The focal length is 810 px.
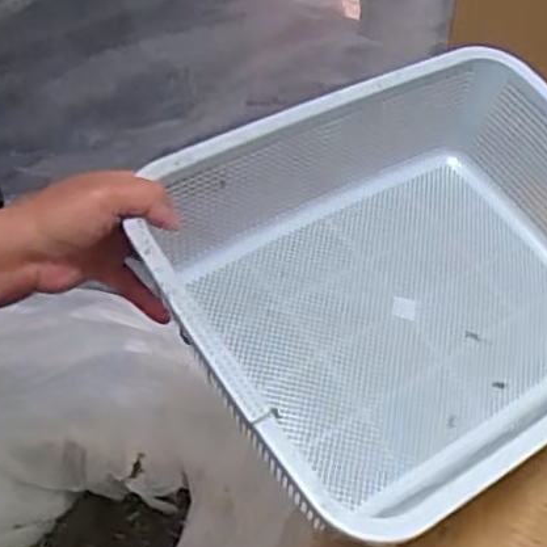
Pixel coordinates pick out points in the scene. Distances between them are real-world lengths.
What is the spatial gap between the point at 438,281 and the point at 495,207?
0.098m

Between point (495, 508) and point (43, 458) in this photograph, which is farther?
point (43, 458)

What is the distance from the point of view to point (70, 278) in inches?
18.89

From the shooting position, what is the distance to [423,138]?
26.55 inches

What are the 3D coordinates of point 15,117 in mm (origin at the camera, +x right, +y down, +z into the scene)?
(-618, -375, 1979)

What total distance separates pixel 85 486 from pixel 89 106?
129.0 cm

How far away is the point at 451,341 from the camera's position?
579 millimetres

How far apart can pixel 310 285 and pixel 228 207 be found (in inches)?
3.15

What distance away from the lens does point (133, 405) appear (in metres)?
0.929

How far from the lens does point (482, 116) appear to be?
2.109 ft

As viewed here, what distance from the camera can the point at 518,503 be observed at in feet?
1.887

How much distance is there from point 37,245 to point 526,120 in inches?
14.97

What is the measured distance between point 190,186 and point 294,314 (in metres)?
0.114

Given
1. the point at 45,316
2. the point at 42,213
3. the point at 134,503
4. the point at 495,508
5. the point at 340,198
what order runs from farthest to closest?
the point at 134,503
the point at 45,316
the point at 340,198
the point at 495,508
the point at 42,213

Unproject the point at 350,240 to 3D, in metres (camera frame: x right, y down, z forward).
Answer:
(0.059, -0.025, 0.615)

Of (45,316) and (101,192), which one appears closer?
(101,192)

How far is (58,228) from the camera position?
45.5 centimetres

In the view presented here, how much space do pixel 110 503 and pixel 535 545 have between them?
644 millimetres

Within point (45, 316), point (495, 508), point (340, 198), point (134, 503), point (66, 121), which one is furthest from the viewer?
point (66, 121)

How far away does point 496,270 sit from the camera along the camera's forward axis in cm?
62.5

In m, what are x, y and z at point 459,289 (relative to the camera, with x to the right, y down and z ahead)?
(0.141, 0.012, 0.606)

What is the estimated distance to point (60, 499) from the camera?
1.088 metres

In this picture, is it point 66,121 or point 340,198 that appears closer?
point 340,198
